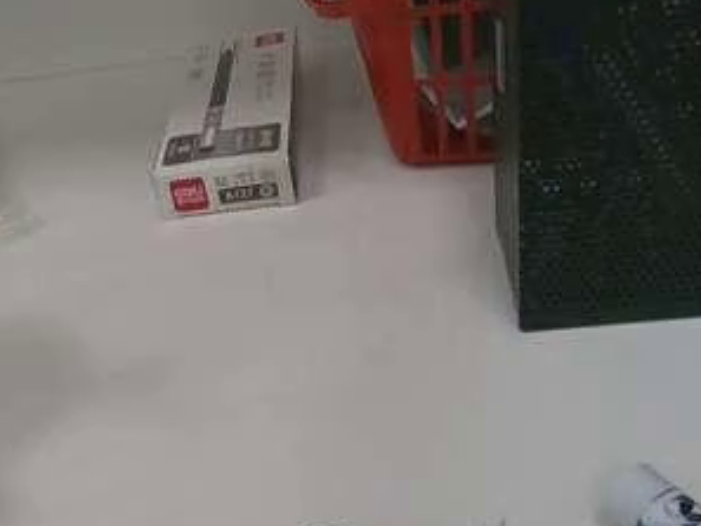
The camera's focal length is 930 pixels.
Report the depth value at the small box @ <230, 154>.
38.4 cm
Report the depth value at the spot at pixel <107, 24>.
53.1 cm
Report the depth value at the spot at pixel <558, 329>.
30.2 cm
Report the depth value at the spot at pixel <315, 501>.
25.2 cm
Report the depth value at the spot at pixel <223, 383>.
29.8 cm
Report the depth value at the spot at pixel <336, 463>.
26.3 cm
